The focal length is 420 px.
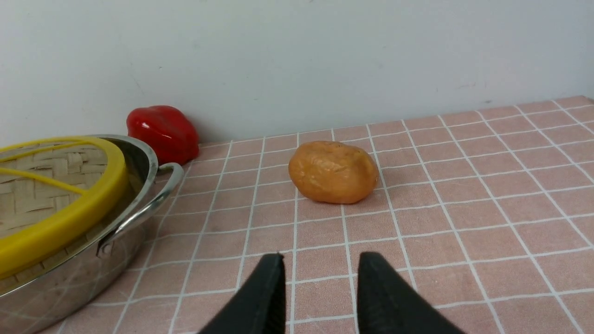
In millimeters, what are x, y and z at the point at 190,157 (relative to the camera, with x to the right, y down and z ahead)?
(-127, -17, 502)

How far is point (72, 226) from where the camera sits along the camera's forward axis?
0.976 ft

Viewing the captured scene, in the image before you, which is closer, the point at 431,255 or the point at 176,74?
the point at 431,255

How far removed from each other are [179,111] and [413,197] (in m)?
0.305

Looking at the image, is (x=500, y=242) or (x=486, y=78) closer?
(x=500, y=242)

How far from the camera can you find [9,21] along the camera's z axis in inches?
18.64

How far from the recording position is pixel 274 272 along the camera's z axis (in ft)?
0.330

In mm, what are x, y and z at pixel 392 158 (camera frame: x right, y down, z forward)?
(100, -13, 437)

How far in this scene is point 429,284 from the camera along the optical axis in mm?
295

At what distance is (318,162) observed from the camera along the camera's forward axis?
368 millimetres

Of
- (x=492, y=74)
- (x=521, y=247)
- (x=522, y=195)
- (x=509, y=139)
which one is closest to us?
(x=521, y=247)

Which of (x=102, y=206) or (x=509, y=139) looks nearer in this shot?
(x=102, y=206)

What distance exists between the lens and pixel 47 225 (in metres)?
0.283

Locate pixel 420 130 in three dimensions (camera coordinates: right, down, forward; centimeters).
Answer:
(14.0, -4.6, 47.7)

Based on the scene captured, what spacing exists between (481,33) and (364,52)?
0.413 ft

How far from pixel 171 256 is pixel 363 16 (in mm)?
312

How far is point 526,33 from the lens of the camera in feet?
1.488

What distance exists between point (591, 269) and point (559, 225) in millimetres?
46

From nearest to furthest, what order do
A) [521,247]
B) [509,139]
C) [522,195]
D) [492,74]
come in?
[521,247] < [522,195] < [509,139] < [492,74]

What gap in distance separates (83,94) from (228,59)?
19.3 centimetres

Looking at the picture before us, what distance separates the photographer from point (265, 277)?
0.098 m

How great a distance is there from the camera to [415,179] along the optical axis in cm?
40.0

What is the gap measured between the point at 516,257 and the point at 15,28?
1.827ft
